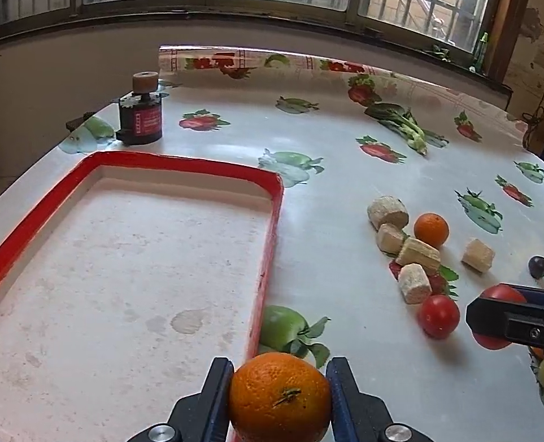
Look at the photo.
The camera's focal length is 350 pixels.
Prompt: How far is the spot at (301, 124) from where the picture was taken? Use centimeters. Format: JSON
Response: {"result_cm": 54}

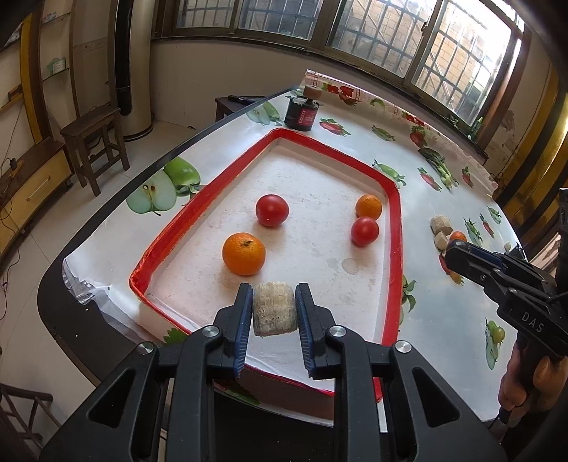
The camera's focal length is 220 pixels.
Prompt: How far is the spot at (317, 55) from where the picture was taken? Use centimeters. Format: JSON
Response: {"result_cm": 101}

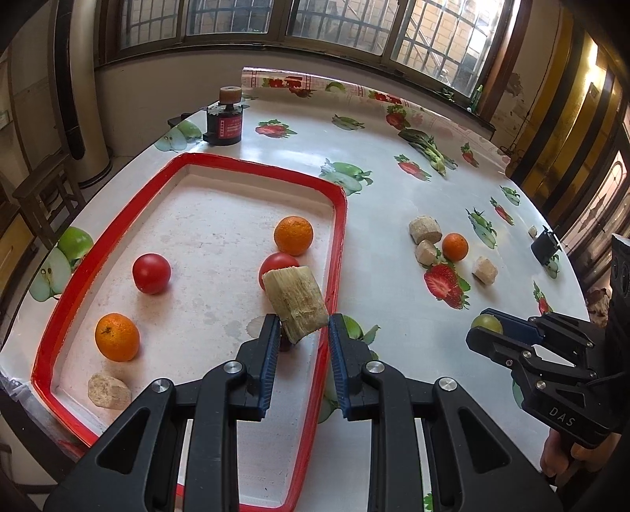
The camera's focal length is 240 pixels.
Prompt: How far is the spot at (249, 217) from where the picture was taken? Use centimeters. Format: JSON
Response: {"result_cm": 24}

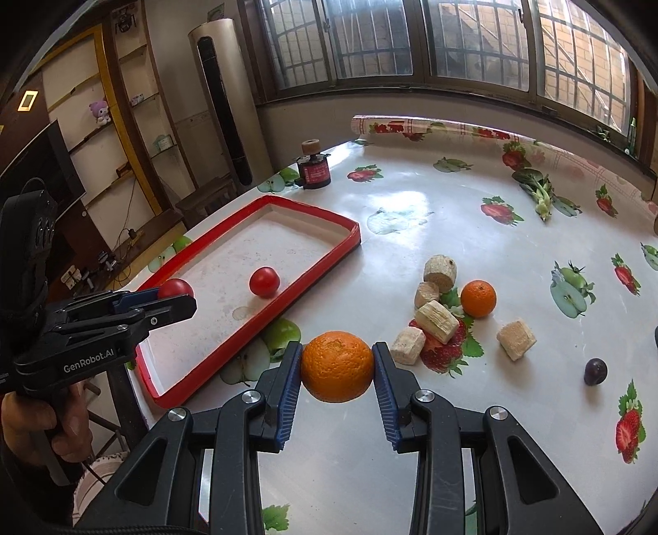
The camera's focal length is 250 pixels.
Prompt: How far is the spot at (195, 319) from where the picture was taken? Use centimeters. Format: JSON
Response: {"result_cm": 27}

